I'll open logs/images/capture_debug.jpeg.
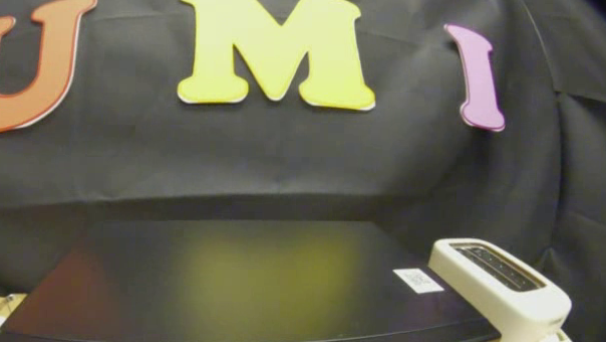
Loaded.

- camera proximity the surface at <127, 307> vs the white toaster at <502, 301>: The surface at <127, 307>
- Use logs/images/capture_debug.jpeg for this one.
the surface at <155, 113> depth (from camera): 0.482 meters
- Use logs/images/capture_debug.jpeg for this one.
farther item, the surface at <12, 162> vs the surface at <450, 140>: The surface at <450, 140>
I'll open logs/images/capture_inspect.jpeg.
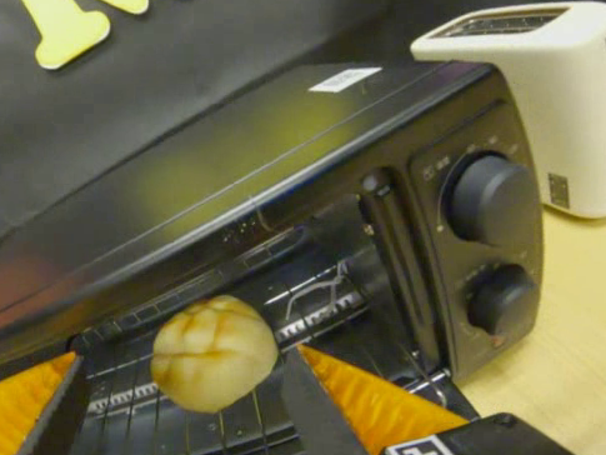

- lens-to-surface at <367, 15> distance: 0.499 meters
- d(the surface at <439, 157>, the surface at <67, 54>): 0.505 meters
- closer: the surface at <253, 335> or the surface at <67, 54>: The surface at <253, 335>
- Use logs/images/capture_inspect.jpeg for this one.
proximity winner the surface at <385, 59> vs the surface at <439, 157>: The surface at <439, 157>
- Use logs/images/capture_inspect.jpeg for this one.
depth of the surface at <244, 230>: 0.117 meters
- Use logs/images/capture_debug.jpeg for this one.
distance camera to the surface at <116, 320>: 0.138 meters
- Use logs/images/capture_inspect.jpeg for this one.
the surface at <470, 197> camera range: 0.135 meters
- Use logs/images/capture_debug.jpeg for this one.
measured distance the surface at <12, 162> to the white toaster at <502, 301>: 0.712 meters
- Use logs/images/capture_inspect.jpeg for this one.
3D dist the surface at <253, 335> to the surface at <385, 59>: 0.492 meters
